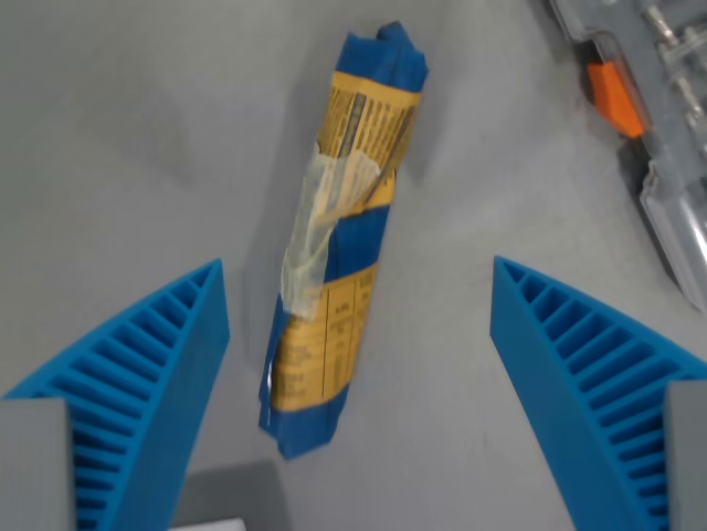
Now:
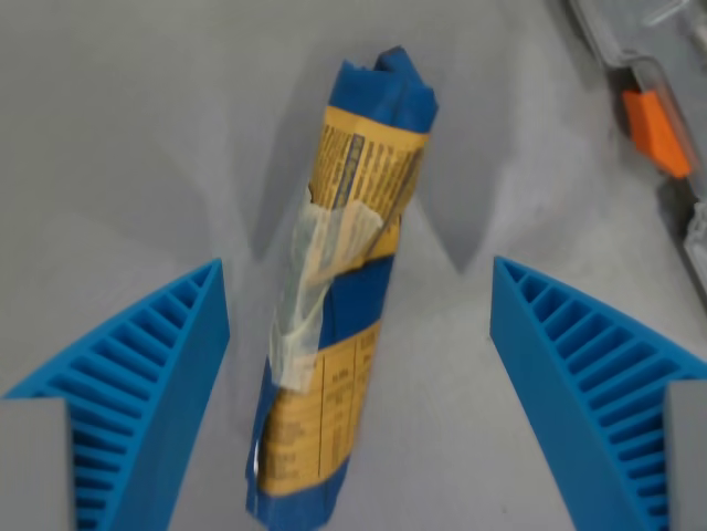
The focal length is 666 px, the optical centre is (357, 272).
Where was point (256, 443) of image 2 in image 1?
[270, 363]
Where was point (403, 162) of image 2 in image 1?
[398, 117]
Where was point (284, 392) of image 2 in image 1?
[294, 318]
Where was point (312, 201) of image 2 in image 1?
[320, 152]
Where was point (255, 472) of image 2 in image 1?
[269, 389]
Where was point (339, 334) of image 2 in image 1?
[342, 271]
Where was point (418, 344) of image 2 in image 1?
[409, 287]
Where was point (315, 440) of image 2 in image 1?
[320, 364]
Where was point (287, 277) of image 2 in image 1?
[298, 219]
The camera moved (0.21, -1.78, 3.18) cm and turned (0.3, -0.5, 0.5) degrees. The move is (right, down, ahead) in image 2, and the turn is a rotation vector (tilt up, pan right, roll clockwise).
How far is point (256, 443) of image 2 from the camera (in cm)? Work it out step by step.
In image 1: (270, 363)
Lens distortion: small
Without the rotation = (270, 363) rotated by (-0.3, 0.5, -0.5) degrees = (277, 367)
Parallax in y = 367 − 443 = -76 px
Pixels from centre = 367 − 272 = 95 px
Depth = (focal length × move down − pixels from centre × move ahead) / parallax = (666 × (-1.78) − 95 × 3.18) / (-76) = (-1185.48 − 302.1) / (-76) = -1487.58 / (-76) = 19.6 cm
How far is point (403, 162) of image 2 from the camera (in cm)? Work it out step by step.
In image 1: (398, 117)
Lens distortion: small
Without the rotation = (398, 117) rotated by (-0.3, 0.5, -0.5) degrees = (402, 120)
Parallax in y = 120 − 162 = -42 px
Pixels from centre = 120 − 272 = -152 px
Depth = (focal length × move down − pixels from centre × move ahead) / parallax = (666 × (-1.78) − (-152) × 3.18) / (-42) = (-1185.48 − (-483.36)) / (-42) = -702.12 / (-42) = 16.7 cm
